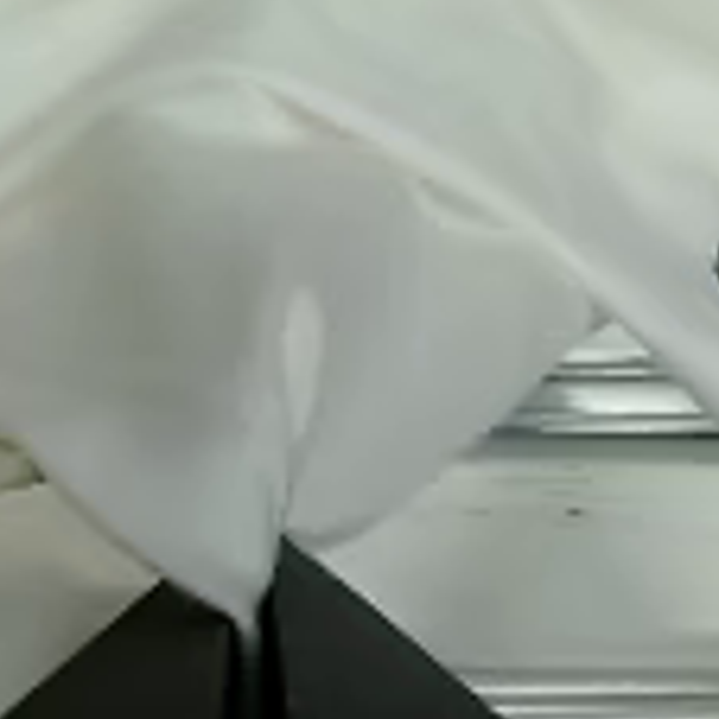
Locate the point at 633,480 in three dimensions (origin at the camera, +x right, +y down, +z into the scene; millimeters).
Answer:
(80, 36, 437)

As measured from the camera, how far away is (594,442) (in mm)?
430

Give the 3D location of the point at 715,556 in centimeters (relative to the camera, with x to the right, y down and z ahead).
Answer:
(10.7, 6.0, 44.9)

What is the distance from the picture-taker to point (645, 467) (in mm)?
435

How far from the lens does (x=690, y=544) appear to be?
44.7cm

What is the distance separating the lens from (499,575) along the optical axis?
1.457 ft

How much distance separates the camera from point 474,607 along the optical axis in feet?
1.468

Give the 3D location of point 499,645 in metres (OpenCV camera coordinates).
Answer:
(0.043, 0.089, 0.453)

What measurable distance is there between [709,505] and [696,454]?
18 mm

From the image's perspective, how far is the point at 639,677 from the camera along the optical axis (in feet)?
1.496

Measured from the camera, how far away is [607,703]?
0.451 metres

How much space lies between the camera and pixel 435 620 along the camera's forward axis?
448 mm

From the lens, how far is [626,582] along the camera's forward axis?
0.449 metres
